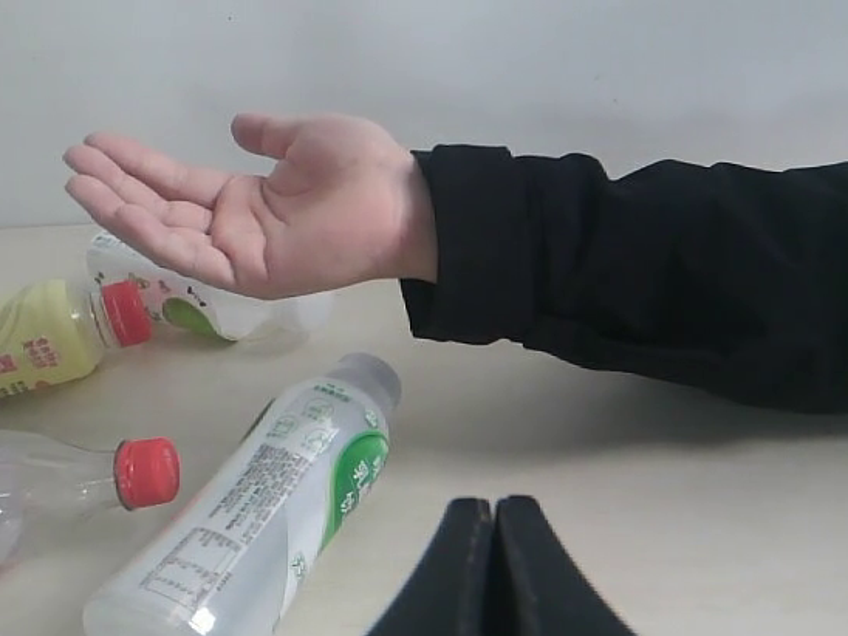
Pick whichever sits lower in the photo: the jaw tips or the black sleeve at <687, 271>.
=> the jaw tips
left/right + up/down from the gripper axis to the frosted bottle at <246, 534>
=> 86 mm left, 90 mm down
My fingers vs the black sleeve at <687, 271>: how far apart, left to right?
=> 85 mm right
